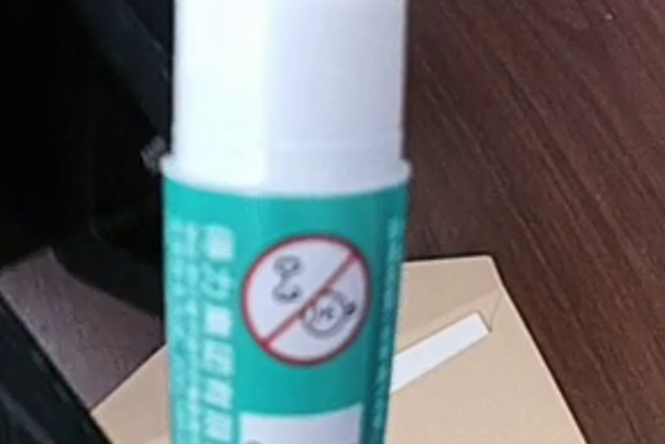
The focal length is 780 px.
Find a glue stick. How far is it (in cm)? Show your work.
Pixel: (284, 394)
Endpoints: (166, 333), (394, 333)
Size in pixels = 394 - 166 = 228 px
Real size ≈ 1.8 cm
Distance = focal length · real size / size in pixels = 780 · 1.8 / 228 = 6.2 cm
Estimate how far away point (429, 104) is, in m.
0.409
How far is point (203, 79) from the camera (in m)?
0.056
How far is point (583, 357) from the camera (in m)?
0.331
